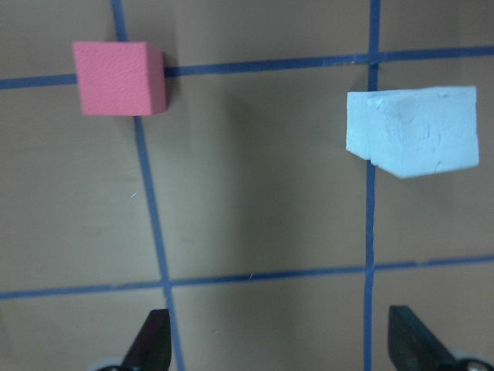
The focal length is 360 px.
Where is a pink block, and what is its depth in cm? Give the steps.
Location: (120, 75)
Edges: (78, 78), (164, 78)
Size in the image = 164 - 78 = 86 px
Actual size ≈ 7.6 cm
Distance from the camera = focal length × actual size / size in the image = 360 × 7.6 / 86 = 31.8 cm
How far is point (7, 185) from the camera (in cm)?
38.4
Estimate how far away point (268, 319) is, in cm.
43.6
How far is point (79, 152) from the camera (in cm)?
37.6
